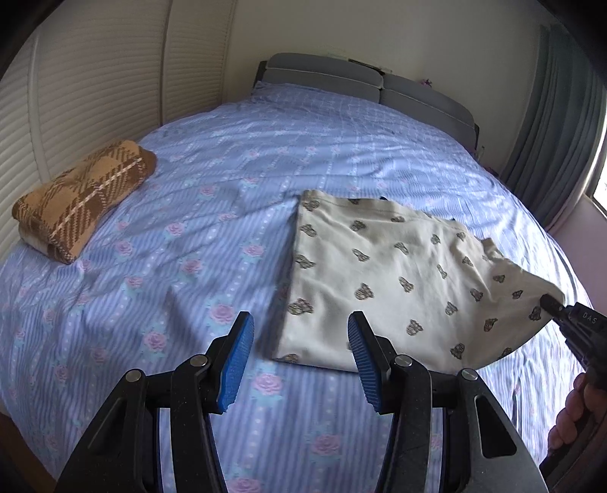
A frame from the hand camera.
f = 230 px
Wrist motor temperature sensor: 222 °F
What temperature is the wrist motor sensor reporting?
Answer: 222 °F
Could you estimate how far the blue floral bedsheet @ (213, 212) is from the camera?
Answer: 28.1 centimeters.
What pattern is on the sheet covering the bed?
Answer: Stripes and pink roses
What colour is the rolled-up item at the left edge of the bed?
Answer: The rolled-up item is brown and tan.
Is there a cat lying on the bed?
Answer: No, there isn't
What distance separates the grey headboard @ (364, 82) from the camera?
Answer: 133.9 centimeters.
